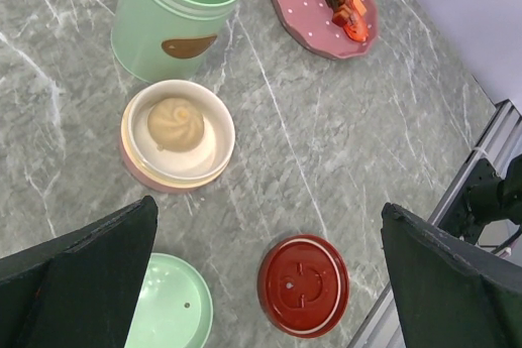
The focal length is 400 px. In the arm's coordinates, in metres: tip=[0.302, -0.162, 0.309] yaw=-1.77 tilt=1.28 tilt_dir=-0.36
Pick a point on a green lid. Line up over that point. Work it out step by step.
Green lid: pixel (174, 313)
Going straight down, the gripper lands at: (142, 271)
Gap right in the picture ≈ 0.032 m
Gap up in the picture ≈ -0.039 m
Picture right, in the arm's axes = (cos(yaw), sin(yaw)) = (cos(-1.77), sin(-1.77)) = (-0.198, -0.980)
Picture up, in the arm's axes = (-sin(yaw), cos(yaw)) = (0.980, -0.198)
Move = gap right · picture right + gap up · picture up = 0.032 · (-0.198, -0.980) + (-0.039) · (0.980, -0.198) = (-0.045, -0.024) m
Target = tip + move = (0.302, -0.162) + (-0.045, -0.024) = (0.257, -0.186) m
Distance to move = √((-0.045)² + (-0.024)²) = 0.051 m
Already lined up (within 0.02 m)? 0.051 ≥ 0.02, so no
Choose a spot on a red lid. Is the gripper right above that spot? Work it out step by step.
Red lid: pixel (303, 282)
Going straight down, the gripper lands at: (142, 271)
Gap right in the picture ≈ 0.185 m
Gap up in the picture ≈ -0.003 m
Picture right, in the arm's axes = (cos(yaw), sin(yaw)) = (cos(-1.77), sin(-1.77)) = (-0.198, -0.980)
Picture up, in the arm's axes = (-sin(yaw), cos(yaw)) = (0.980, -0.198)
Move = gap right · picture right + gap up · picture up = 0.185 · (-0.198, -0.980) + (-0.003) · (0.980, -0.198) = (-0.040, -0.181) m
Target = tip + move = (0.302, -0.162) + (-0.040, -0.181) = (0.262, -0.343) m
Distance to move = √((-0.040)² + (-0.181)²) = 0.185 m
Lined up (within 0.02 m)? 0.185 ≥ 0.02, so no
